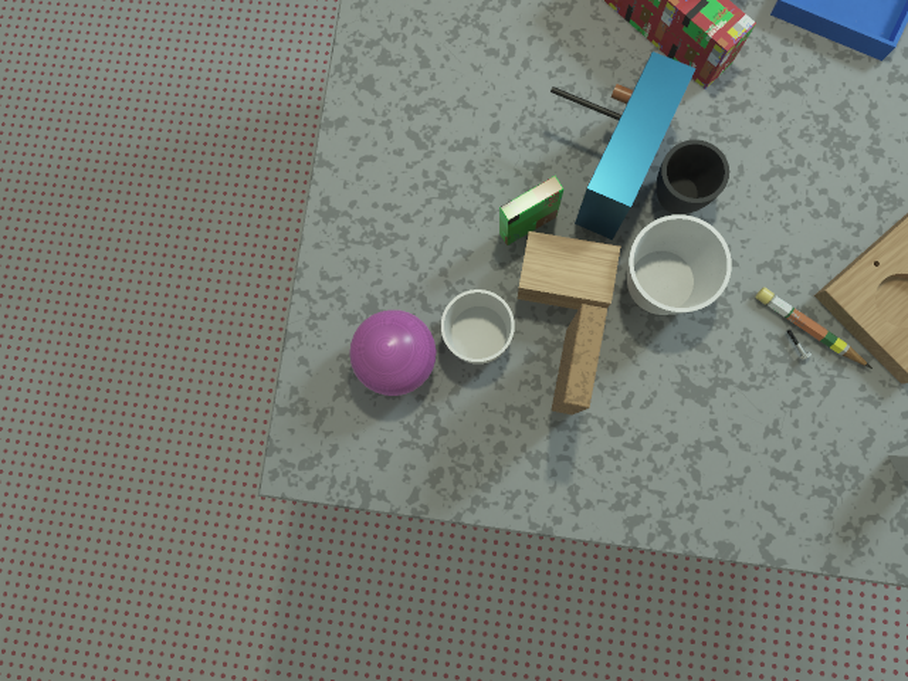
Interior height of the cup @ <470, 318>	3.7 centimeters
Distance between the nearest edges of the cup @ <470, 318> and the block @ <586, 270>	1.5 centimeters
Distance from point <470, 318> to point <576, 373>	14.0 centimeters
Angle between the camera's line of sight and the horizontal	81 deg
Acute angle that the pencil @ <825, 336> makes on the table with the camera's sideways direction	37 deg
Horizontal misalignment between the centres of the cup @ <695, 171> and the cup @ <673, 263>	7.6 centimeters
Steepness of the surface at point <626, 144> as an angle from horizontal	0 deg
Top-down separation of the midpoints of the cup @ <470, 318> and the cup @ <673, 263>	15.5 centimeters
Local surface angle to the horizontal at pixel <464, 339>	0 deg
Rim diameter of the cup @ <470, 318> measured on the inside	5.2 centimeters
